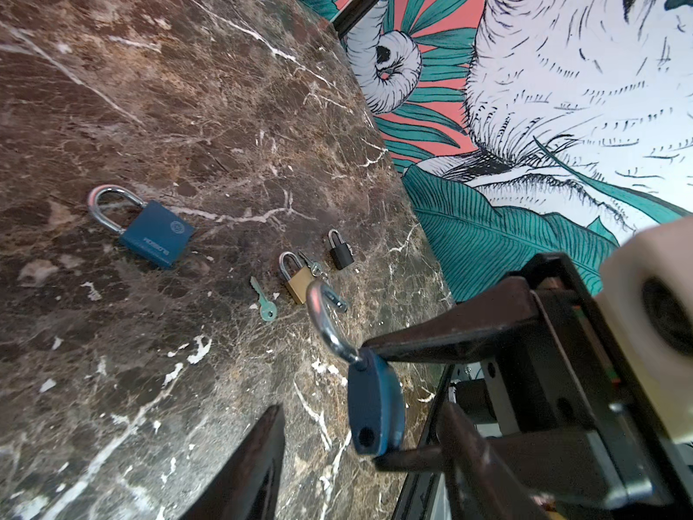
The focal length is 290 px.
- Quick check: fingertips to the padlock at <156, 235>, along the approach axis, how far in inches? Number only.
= 5.2
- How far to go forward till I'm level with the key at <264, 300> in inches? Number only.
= 6.6
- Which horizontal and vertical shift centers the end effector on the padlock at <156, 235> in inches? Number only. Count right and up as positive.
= (-5.6, +0.1)
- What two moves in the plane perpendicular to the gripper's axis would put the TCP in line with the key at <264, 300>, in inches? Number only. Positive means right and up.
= (-3.4, -2.9)
